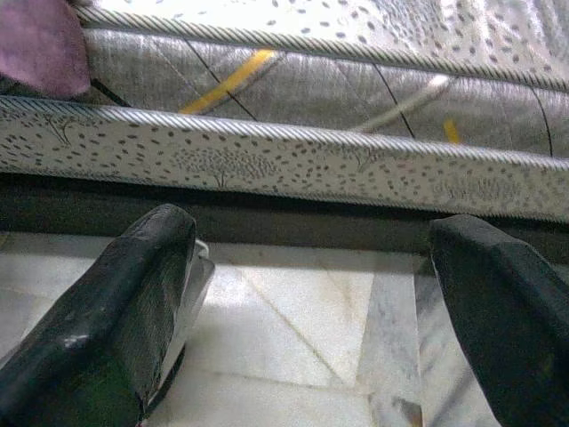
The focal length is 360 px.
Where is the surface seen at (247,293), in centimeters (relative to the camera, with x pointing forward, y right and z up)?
(61.4, -6.2, -14.1)

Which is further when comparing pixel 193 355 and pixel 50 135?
pixel 193 355

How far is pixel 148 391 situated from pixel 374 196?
393 mm

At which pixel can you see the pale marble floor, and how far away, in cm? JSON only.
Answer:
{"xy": [302, 310], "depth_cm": 62.1}

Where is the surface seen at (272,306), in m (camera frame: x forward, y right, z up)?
(0.613, -0.020, -0.164)

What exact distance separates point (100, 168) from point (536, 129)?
1.402 ft

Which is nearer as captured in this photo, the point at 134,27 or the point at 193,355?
the point at 134,27

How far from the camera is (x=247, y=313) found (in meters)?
0.601

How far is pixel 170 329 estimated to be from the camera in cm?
8.2

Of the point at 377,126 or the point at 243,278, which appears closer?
the point at 377,126

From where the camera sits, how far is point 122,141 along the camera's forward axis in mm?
332

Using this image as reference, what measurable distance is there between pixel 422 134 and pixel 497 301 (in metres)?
0.284

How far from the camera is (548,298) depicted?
0.061 m

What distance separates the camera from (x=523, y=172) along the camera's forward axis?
373 mm

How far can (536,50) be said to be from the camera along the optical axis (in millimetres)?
322

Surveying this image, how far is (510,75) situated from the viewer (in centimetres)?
30.1

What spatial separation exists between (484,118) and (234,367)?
0.485 m

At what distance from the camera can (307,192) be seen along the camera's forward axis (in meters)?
0.433
